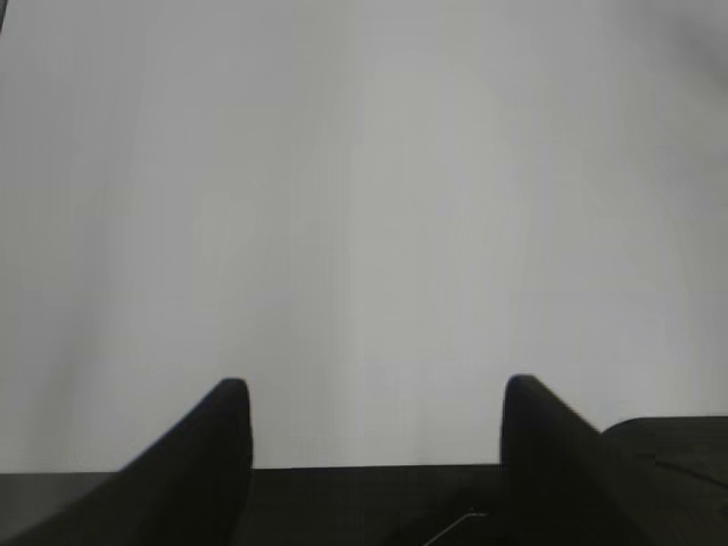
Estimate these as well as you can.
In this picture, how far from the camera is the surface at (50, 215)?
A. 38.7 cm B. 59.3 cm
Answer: A
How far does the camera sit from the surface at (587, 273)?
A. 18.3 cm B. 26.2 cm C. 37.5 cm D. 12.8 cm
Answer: C
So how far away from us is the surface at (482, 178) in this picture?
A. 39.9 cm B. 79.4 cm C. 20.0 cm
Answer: A
